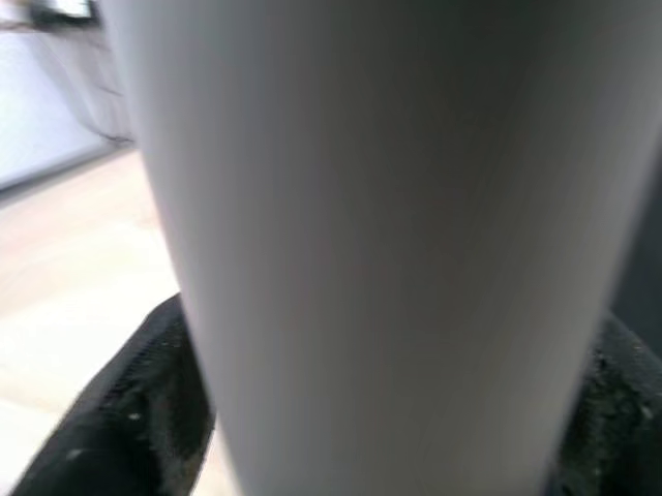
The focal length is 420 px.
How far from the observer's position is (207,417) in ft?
0.23

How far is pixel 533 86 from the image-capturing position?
4.2 centimetres

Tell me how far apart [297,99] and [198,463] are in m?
0.06

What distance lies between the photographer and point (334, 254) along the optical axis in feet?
0.16

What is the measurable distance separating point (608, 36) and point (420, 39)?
21 mm

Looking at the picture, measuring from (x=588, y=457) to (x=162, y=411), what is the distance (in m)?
0.07

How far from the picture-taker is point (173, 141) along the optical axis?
0.05 meters

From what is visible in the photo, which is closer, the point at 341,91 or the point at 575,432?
the point at 341,91

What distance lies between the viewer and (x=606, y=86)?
45mm

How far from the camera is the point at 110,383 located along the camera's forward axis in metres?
0.06

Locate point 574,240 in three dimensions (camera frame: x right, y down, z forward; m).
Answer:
(0.032, 0.000, 0.055)

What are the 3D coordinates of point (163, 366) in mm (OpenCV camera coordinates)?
(-25, 18, 63)

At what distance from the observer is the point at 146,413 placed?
0.06 metres

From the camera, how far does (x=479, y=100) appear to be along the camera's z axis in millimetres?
41

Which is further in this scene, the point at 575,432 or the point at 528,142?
the point at 575,432

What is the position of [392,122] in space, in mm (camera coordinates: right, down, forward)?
(6, -12, 41)

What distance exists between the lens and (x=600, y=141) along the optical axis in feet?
0.16

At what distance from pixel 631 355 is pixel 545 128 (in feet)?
0.13

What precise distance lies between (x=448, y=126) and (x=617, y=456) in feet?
0.18
